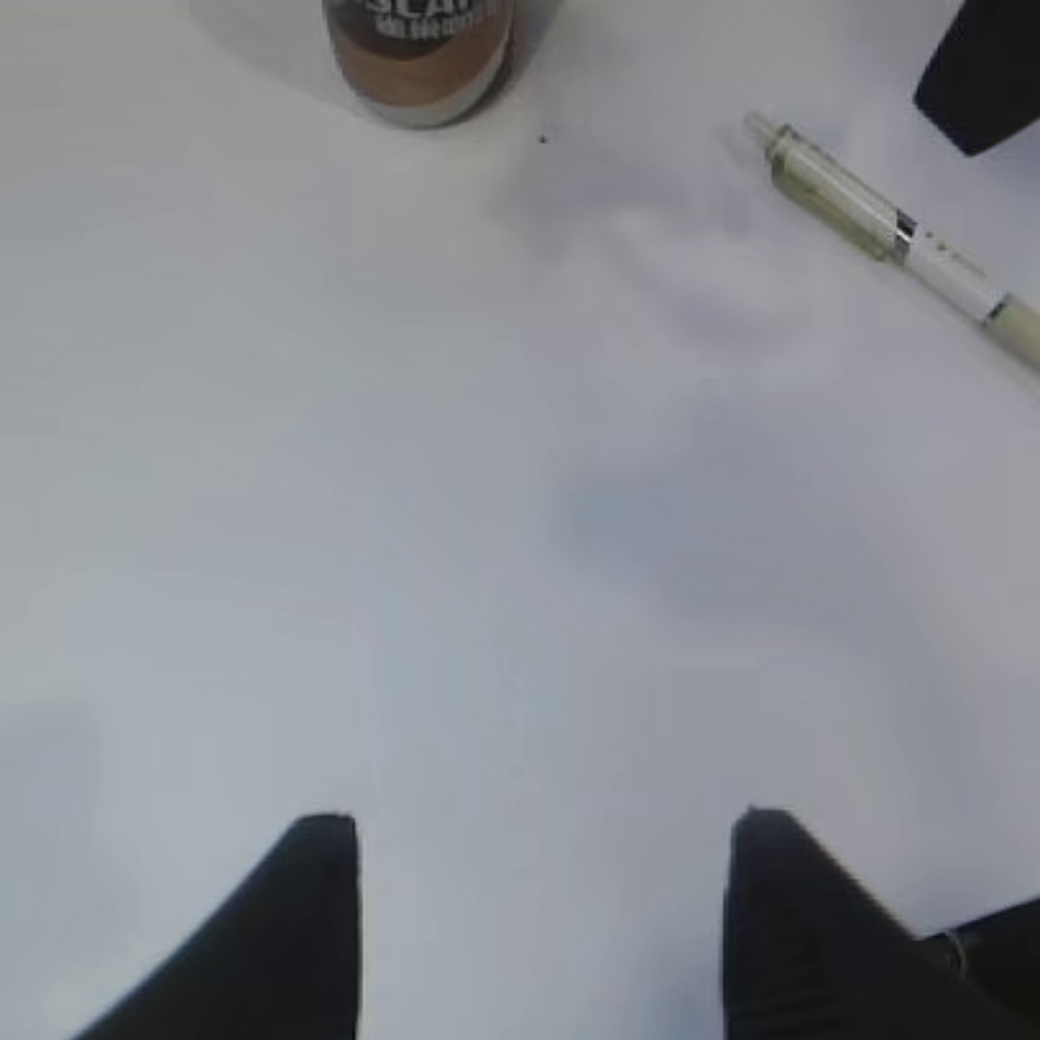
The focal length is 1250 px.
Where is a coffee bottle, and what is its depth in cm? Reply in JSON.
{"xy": [422, 62], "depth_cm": 34.7}
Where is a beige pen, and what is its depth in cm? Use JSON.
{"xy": [808, 177], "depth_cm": 37.3}
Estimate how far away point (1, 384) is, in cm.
36.3
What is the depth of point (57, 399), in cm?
36.2
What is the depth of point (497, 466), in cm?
36.0
